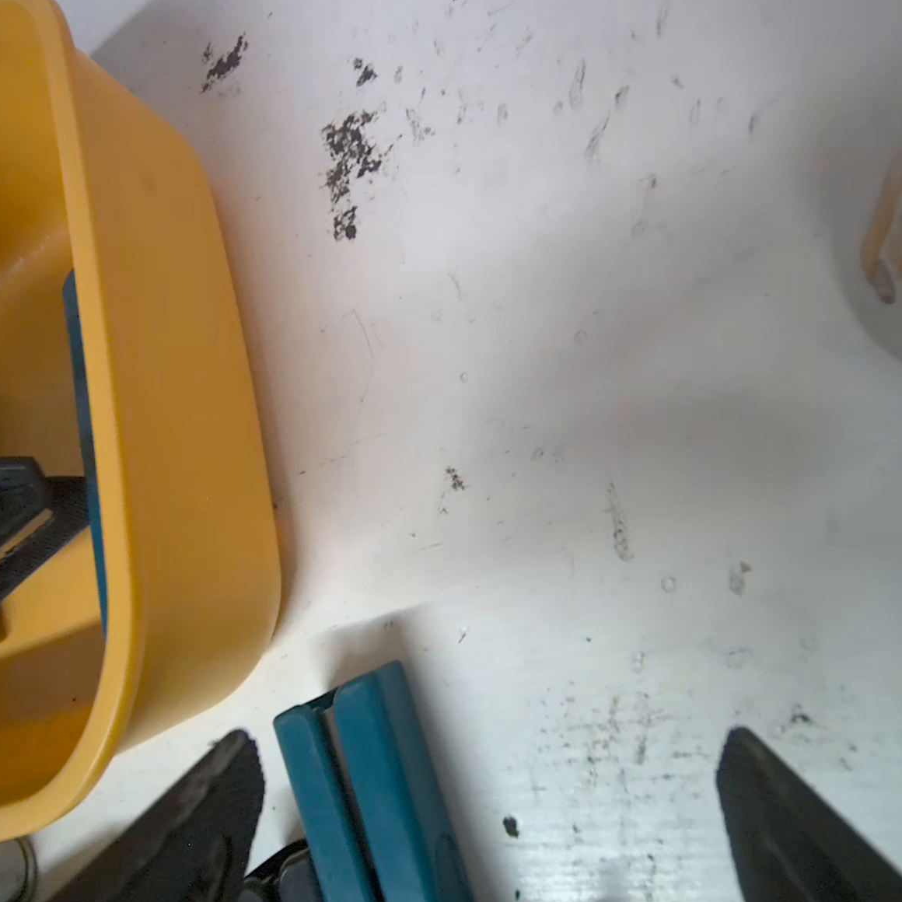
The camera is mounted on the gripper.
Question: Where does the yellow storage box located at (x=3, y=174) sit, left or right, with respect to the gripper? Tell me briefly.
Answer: Left, I think.

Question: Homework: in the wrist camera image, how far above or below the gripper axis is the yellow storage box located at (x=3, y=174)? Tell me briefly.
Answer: I'd say 8.9 centimeters up.

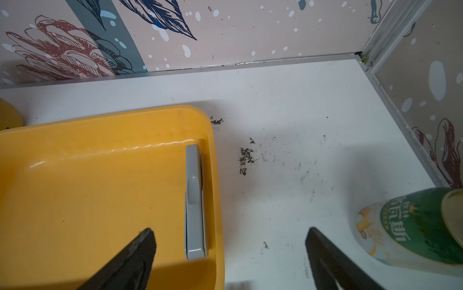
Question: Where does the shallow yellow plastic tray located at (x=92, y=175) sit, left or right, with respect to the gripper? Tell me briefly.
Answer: Left, I think.

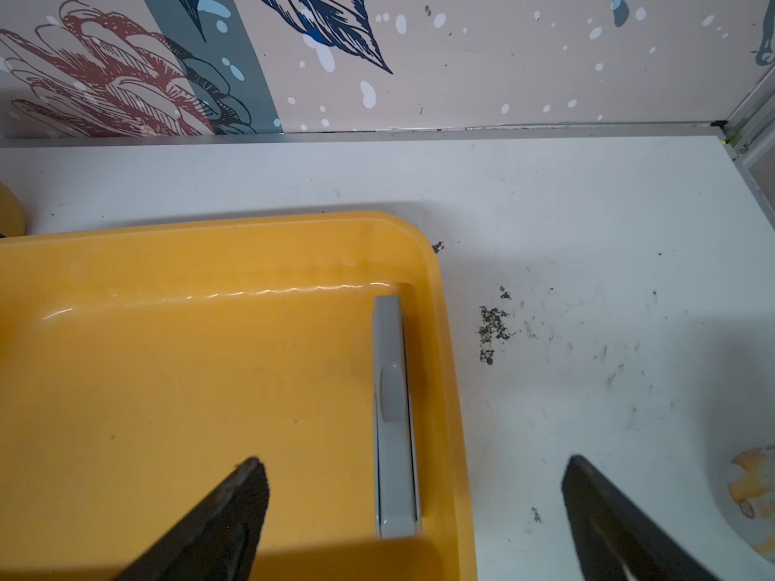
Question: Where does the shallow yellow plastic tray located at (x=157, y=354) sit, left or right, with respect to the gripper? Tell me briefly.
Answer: Left, I think.

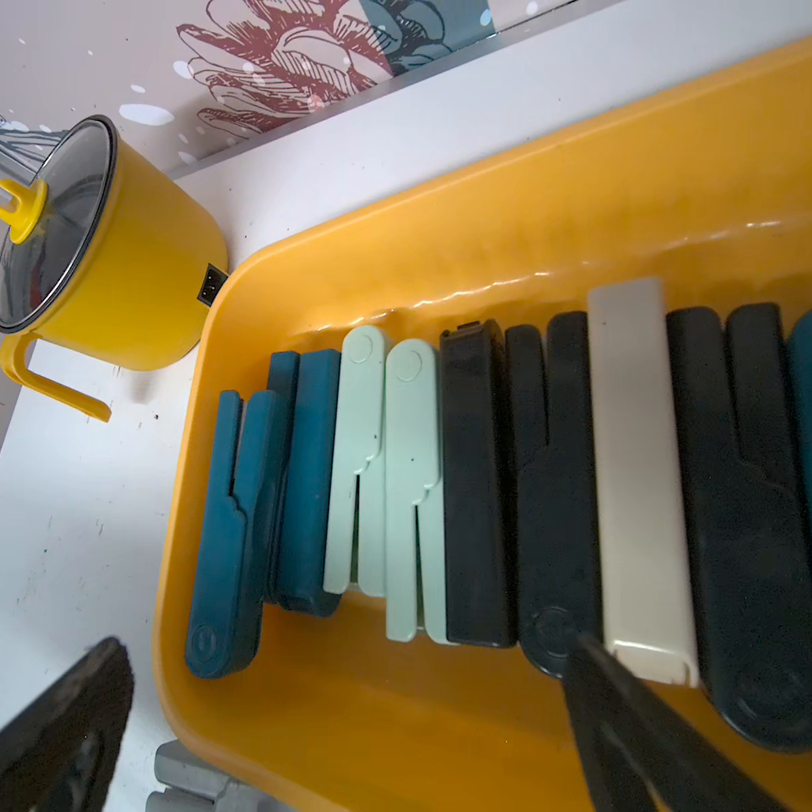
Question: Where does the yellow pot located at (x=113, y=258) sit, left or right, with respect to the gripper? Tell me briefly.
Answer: Left, I think.

